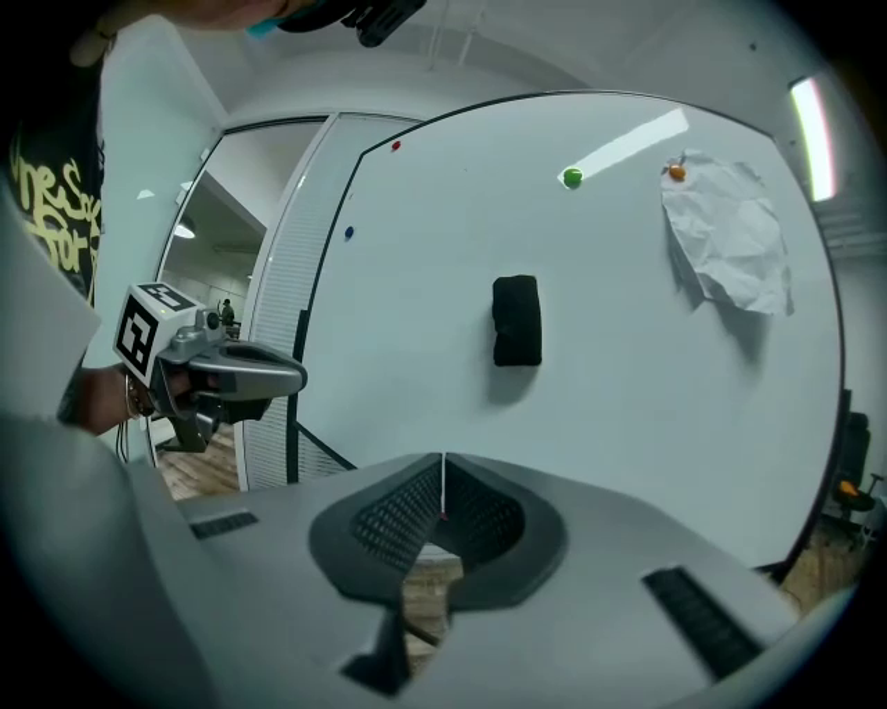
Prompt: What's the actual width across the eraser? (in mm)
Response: Close to 54 mm.

